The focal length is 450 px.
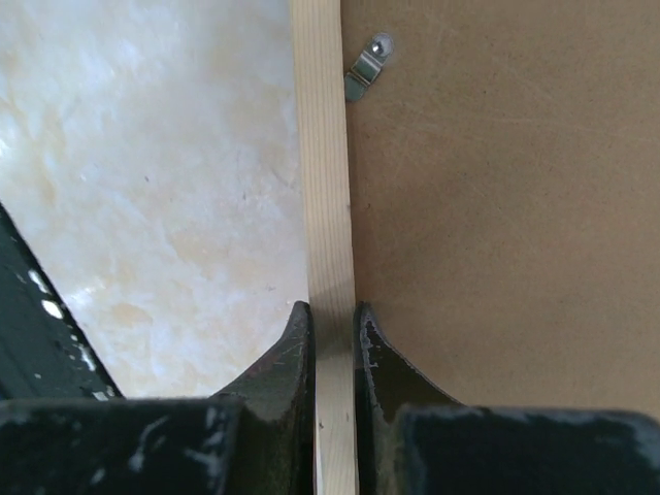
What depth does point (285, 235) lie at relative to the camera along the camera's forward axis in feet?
0.735

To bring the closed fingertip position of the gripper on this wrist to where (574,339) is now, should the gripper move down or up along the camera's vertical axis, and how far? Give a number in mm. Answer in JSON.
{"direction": "down", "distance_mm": 19}

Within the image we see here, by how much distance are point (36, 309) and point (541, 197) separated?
0.858 feet

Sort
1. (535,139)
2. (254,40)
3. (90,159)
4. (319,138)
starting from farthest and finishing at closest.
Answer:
(90,159), (254,40), (535,139), (319,138)

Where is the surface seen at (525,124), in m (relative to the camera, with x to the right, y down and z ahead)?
(0.078, -0.049, 0.173)

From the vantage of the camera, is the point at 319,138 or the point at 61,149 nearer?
the point at 319,138

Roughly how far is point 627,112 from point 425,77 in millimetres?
83

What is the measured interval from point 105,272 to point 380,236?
0.151m

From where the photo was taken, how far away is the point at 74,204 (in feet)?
0.769

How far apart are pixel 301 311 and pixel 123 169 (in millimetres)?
148

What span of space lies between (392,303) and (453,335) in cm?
3.1

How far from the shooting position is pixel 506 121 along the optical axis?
0.173m

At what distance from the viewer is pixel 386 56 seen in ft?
0.553

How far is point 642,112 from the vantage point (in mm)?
171

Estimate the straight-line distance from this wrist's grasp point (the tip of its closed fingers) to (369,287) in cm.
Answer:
4.0

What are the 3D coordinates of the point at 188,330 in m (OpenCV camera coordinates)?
(-0.075, 0.044, 0.241)

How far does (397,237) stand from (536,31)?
9.5cm

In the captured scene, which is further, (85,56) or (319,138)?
(85,56)

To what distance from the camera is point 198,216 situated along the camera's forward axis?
227 mm

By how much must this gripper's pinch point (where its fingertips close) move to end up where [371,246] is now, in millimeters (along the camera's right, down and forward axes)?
(14, -22, 34)

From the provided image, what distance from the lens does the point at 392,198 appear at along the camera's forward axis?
17.9cm

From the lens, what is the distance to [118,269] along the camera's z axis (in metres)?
0.239

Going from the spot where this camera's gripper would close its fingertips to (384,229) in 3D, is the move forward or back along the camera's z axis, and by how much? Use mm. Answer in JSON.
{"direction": "forward", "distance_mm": 32}

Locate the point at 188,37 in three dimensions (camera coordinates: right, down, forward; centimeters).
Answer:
(-6.6, -9.8, 21.0)

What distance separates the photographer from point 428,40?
167 mm

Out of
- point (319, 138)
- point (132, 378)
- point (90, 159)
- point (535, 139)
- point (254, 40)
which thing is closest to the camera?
point (319, 138)

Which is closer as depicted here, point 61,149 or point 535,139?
point 535,139
